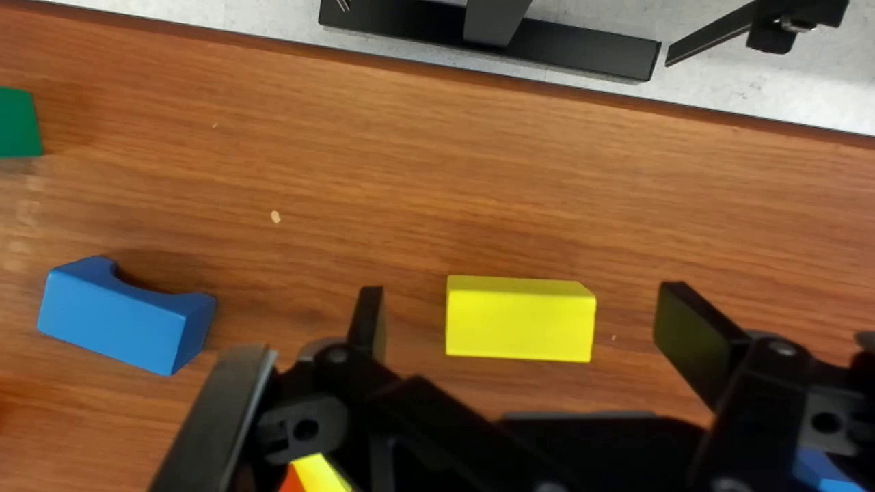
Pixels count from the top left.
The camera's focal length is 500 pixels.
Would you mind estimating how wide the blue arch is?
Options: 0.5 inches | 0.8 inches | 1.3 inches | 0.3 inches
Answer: 1.3 inches
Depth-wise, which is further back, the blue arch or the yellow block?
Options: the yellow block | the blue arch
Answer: the blue arch
